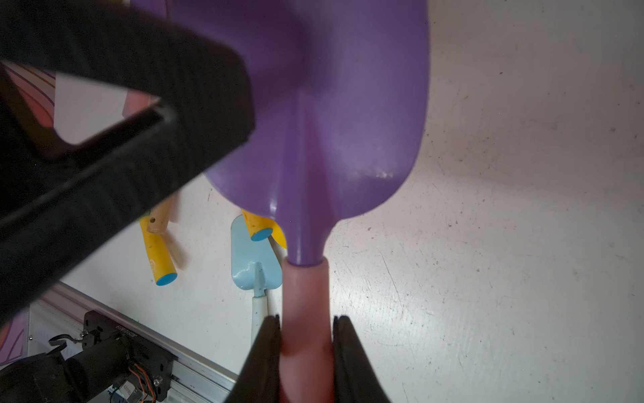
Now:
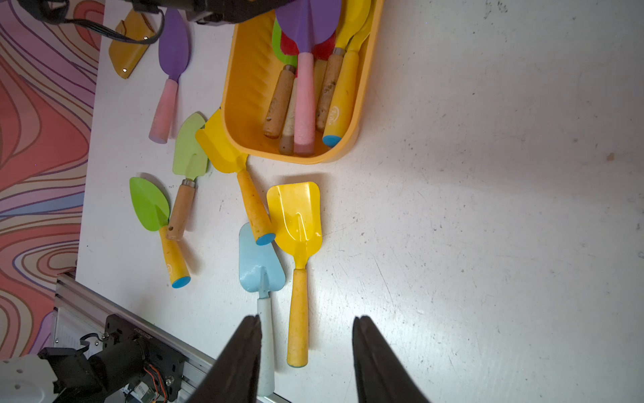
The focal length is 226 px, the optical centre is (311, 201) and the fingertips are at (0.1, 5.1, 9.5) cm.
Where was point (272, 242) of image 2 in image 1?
[268, 237]
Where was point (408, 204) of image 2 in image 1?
[421, 197]
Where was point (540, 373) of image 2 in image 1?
[553, 376]
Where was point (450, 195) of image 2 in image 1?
[469, 188]
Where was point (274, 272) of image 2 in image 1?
[270, 269]
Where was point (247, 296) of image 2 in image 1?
[240, 294]
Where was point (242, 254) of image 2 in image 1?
[235, 249]
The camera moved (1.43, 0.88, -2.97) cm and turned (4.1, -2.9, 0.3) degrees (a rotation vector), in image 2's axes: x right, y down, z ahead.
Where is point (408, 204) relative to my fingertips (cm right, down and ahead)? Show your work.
Same point in image 1: (421, 197)
Lens distortion: small
With the camera's turn undone = (421, 197) rotated by (-4.1, 2.9, -0.3) degrees = (436, 213)
Disparity in x = 436 - 408 = 28 px
Pixels from centre = 436 - 311 = 125 px
Depth = (focal length · move right - pixels from centre · move ahead) / disparity = (226 · 1.43 - 125 · (-2.97)) / 28 = (323.18 - (-371.25)) / 28 = 694.43 / 28 = 24.8 cm
Right of the camera = (x - centre x) · depth / focal length = (408 - 311) · 24.8 / 226 = 10.6 cm
Down from the camera = (y - centre y) · depth / focal length = (204 - 201) · 24.8 / 226 = 0.3 cm
Offset = (right, down, depth) - fingertips = (10.6, 0.3, 24.8) - (0.1, 5.1, 9.5) = (10.5, -4.8, 15.3) cm
Is that point where the fingertips would close? no
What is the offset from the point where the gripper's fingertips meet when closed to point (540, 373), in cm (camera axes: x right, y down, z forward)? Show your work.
Same point in image 1: (553, 376)
Lens distortion: small
With the camera's turn undone = (553, 376) rotated by (-4.1, 2.9, -0.3) degrees = (597, 414)
Disparity in x = 597 - 540 = 57 px
Pixels from centre = 597 - 311 = 286 px
Depth = (focal length · move right - pixels from centre · move ahead) / disparity = (226 · 1.43 - 286 · (-2.97)) / 57 = (323.18 - (-849.42)) / 57 = 1172.6 / 57 = 20.6 cm
Right of the camera ≈ 20.9 cm
Down from the camera ≈ 14.7 cm
Offset = (right, down, depth) - fingertips = (20.9, 14.7, 20.6) - (0.1, 5.1, 9.5) = (20.8, 9.6, 11.1) cm
Is that point where the fingertips would close? no
